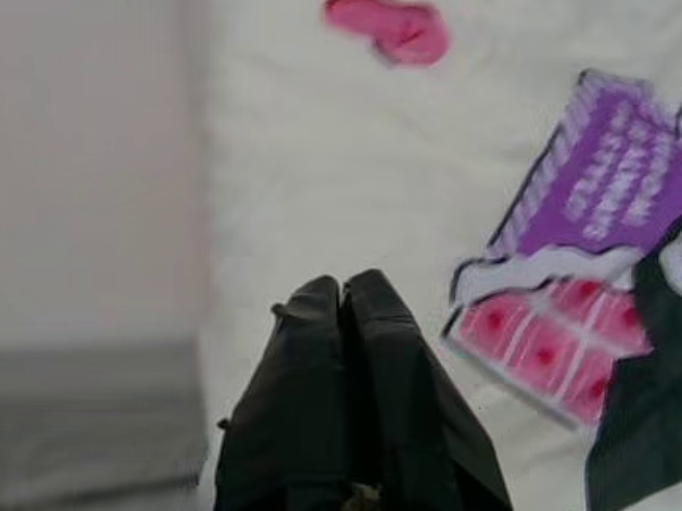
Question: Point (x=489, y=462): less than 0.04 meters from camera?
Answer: No.

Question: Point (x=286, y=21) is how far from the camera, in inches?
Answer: That's 13.7 inches.

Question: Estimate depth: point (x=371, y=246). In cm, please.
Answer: Point (x=371, y=246) sits about 28.9 centimeters away.

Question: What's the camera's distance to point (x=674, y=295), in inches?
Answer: 12.2 inches from the camera.

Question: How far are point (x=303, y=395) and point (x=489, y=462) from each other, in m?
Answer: Roughly 0.021 meters in a straight line.

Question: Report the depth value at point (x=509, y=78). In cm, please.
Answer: About 34.1 centimeters.

